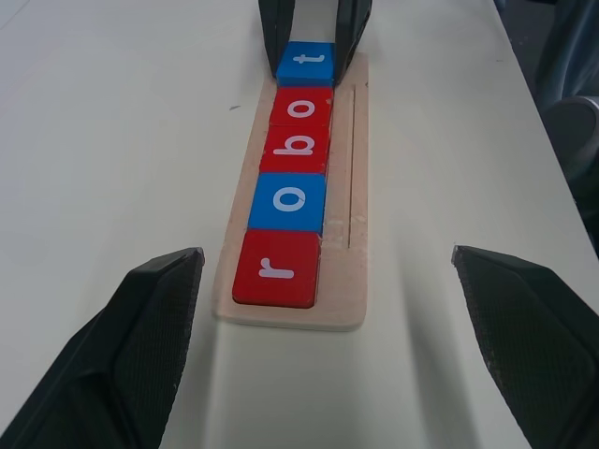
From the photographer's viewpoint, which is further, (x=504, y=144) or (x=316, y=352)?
(x=504, y=144)

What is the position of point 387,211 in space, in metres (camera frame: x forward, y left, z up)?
(0.175, -0.041, 0.006)

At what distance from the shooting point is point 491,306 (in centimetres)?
8.5

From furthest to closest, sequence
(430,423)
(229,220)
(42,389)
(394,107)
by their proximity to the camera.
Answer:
(394,107)
(229,220)
(430,423)
(42,389)

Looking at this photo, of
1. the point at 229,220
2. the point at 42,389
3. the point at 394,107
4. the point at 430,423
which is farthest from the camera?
the point at 394,107

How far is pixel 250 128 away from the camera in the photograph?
0.218 meters

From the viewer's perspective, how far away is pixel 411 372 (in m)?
0.137

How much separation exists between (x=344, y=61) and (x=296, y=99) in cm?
3.8

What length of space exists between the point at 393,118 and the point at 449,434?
15.8cm

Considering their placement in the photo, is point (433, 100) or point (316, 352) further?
point (433, 100)

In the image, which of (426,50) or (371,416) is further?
(426,50)

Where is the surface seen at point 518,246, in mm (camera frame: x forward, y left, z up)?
(163, -97, -10)

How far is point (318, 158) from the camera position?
17.1 centimetres

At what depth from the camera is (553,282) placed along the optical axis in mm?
71

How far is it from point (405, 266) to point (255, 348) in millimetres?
71

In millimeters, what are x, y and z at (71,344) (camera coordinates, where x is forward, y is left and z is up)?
(61, 38, -20)

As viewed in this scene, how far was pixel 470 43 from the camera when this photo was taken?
24.9 centimetres

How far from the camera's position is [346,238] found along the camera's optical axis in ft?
0.530

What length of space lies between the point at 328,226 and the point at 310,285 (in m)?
0.035

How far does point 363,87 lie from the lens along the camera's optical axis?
22.3cm

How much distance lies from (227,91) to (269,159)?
0.094 m

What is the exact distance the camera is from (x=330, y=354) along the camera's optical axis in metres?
0.142
